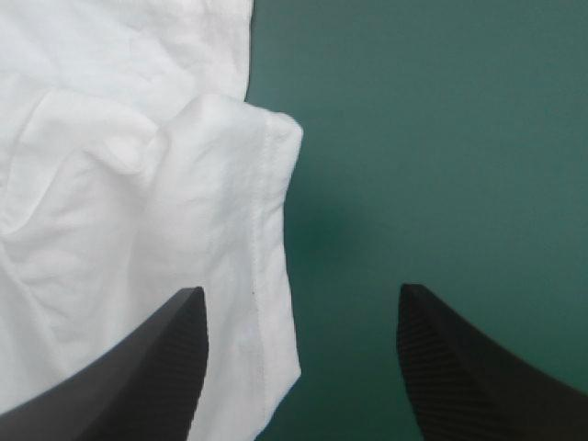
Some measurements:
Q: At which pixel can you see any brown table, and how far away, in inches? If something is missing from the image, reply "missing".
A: missing
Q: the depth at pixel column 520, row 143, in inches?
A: 8.4 inches.
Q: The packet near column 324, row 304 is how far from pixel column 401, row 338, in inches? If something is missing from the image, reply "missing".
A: missing
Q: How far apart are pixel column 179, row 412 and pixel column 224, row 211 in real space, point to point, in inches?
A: 4.3 inches.
